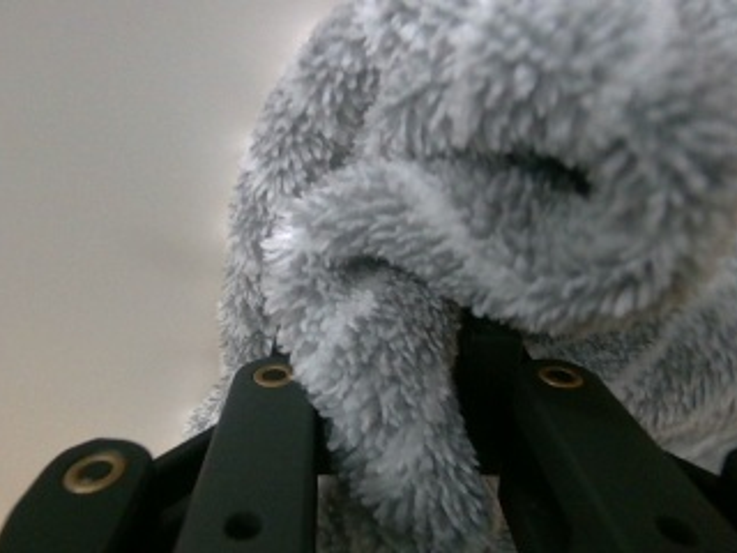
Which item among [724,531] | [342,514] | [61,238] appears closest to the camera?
[724,531]

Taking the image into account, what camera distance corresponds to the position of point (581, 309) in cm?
6.6

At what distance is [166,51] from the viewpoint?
0.684 feet

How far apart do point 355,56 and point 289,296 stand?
0.036 m

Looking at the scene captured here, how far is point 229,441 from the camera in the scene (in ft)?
0.197

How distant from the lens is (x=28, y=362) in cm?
18.4

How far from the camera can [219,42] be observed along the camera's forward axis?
21.0 centimetres

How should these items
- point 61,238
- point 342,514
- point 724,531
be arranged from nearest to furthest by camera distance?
point 724,531 < point 342,514 < point 61,238

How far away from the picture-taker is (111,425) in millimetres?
165

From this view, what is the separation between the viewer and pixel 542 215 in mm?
66

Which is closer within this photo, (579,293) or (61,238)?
(579,293)

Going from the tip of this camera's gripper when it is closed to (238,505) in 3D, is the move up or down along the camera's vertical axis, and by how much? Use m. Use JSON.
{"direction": "down", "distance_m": 0.017}

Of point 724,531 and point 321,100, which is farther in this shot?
point 321,100

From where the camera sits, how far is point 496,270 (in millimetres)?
68

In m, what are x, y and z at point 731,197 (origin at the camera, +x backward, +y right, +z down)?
(-0.059, 0.041, -0.009)

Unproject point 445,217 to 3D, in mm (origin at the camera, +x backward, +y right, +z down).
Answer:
(-68, 10, -8)

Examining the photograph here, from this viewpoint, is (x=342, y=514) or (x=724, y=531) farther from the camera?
(x=342, y=514)

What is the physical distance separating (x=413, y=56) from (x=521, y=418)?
0.051 meters

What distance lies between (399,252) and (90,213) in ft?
0.626

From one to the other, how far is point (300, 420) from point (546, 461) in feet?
0.101

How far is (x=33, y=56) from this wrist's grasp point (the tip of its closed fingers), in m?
0.196

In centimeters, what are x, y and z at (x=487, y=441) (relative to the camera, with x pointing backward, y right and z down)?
(-7.9, 1.8, 2.6)

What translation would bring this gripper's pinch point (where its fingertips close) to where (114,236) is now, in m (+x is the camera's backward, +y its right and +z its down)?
(-0.094, -0.111, -0.024)

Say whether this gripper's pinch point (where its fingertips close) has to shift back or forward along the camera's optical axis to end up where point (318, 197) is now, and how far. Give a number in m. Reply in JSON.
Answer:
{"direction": "back", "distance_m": 0.040}

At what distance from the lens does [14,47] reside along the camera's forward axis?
20.0 cm

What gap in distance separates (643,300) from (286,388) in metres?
0.048

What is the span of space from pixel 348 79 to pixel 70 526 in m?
0.065
